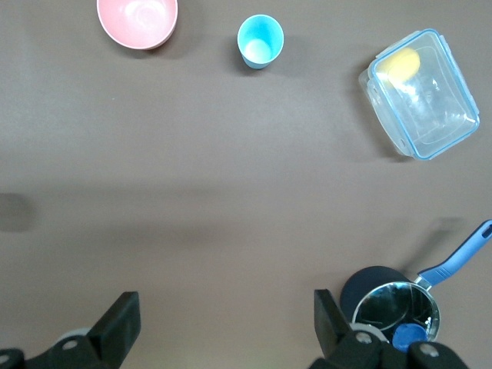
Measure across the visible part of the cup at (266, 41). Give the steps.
Real size ≈ 8.0 cm
Endpoints: (237, 41), (283, 41)
Size in pixels = 283 − 237 = 46 px
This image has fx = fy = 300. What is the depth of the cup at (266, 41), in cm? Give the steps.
Distance = focal length × real size / size in pixels = 300 × 8.0 / 46 = 52.2 cm
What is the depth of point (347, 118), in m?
0.58
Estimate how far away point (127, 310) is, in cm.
13.3
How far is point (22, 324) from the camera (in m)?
0.63
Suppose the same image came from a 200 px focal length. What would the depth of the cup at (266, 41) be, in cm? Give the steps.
Distance = focal length × real size / size in pixels = 200 × 8.0 / 46 = 34.8 cm
